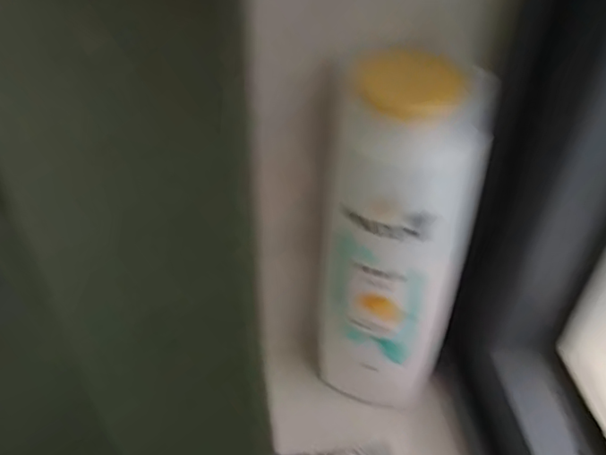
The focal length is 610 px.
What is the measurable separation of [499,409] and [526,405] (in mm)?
27

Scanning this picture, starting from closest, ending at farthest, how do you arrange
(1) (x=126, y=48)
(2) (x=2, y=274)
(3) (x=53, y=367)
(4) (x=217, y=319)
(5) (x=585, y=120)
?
(5) (x=585, y=120) < (1) (x=126, y=48) < (2) (x=2, y=274) < (3) (x=53, y=367) < (4) (x=217, y=319)

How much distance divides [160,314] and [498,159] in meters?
1.117

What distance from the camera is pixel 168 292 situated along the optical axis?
51.03 inches

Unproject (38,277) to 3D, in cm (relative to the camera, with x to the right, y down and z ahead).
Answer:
(-48.0, 9.0, 110.5)

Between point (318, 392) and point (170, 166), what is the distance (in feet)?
2.767

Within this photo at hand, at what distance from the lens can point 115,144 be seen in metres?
1.038

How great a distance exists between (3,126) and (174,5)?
0.987 ft

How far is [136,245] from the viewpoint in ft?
3.940

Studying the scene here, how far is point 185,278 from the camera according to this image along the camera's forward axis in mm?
1303

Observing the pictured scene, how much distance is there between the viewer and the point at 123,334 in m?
1.278

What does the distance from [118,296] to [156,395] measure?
26.8 centimetres

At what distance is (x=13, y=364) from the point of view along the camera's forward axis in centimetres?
118.1

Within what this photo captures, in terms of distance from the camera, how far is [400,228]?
262 mm

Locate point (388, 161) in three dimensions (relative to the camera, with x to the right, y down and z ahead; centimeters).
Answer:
(3.4, -2.6, 24.2)

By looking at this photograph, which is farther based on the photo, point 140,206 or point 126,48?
point 140,206

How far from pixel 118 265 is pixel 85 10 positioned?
53.0cm

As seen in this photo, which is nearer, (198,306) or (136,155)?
(136,155)

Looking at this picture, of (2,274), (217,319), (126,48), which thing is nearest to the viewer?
(126,48)

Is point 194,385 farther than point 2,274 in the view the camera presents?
Yes

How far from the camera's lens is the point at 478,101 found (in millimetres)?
236

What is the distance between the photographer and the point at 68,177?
39.67 inches

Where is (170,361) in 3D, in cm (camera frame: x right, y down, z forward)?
(-29.5, 29.8, 135.2)
